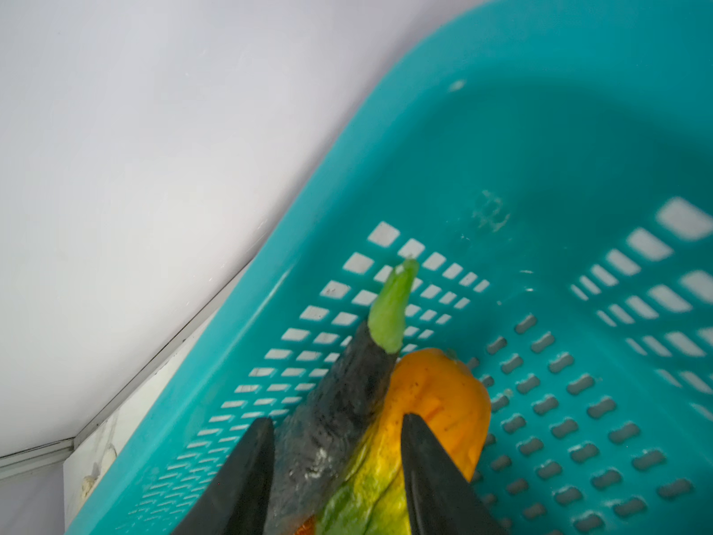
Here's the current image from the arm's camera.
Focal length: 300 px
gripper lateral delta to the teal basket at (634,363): 10.8 cm to the right.
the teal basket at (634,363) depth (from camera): 10.6 cm.
